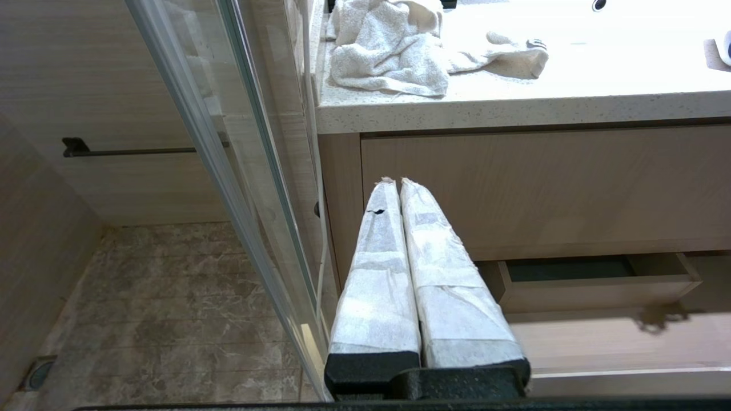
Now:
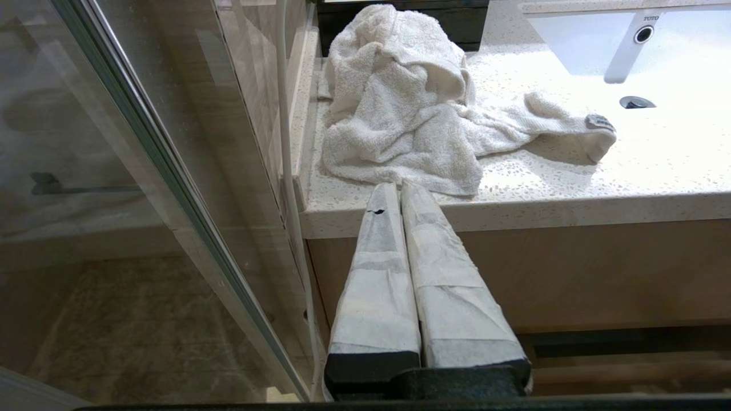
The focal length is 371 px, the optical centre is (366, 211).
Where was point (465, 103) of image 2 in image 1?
[439, 35]
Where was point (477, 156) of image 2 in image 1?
[448, 72]
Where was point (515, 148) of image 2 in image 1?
[477, 68]
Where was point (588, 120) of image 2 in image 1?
[528, 41]
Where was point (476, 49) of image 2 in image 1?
[454, 7]
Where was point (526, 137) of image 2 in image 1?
[485, 59]
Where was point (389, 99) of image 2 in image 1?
[381, 29]
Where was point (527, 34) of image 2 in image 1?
out of view
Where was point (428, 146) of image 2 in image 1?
[410, 63]
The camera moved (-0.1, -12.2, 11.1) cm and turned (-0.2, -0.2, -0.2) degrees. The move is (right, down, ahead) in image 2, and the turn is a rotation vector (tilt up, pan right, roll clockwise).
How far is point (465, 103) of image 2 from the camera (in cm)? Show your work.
Match in image 1: (439, 35)
Lens distortion: small
Corrected for the turn = (439, 35) rotated by (0.2, 0.2, 0.2) degrees = (441, 34)
Disparity in y = 34 - 103 = -69 px
Pixels from centre = 34 - 211 = -177 px
Depth = (focal length · move down - pixels from centre · move ahead) / disparity = (371 · (-12.2) - (-177) · 11.1) / (-69) = (-4526.2 - (-1964.7)) / (-69) = -2561.5 / (-69) = 37.1 cm
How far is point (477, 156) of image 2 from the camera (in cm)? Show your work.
Match in image 1: (448, 72)
Lens distortion: small
Corrected for the turn = (448, 72) rotated by (0.2, 0.2, 0.2) degrees = (450, 71)
Disparity in y = 71 - 156 = -85 px
Pixels from centre = 71 - 211 = -140 px
Depth = (focal length · move down - pixels from centre · move ahead) / disparity = (371 · (-12.2) - (-140) · 11.1) / (-85) = (-4526.2 - (-1554)) / (-85) = -2972.2 / (-85) = 35.0 cm
